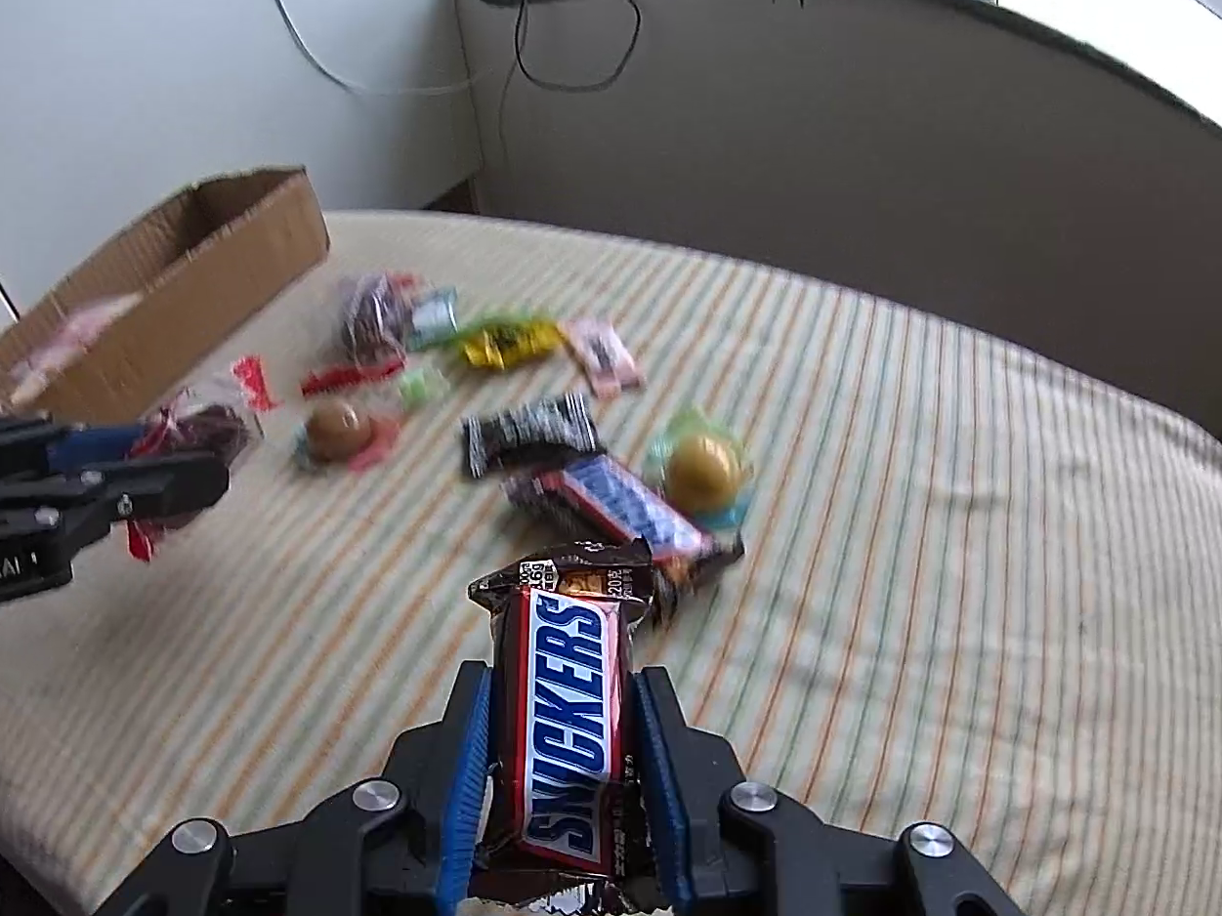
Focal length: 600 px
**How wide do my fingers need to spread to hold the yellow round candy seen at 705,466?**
2.6 cm

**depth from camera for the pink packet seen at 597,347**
25.4 cm

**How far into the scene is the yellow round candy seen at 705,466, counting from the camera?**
19.4 cm

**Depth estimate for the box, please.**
26.8 cm

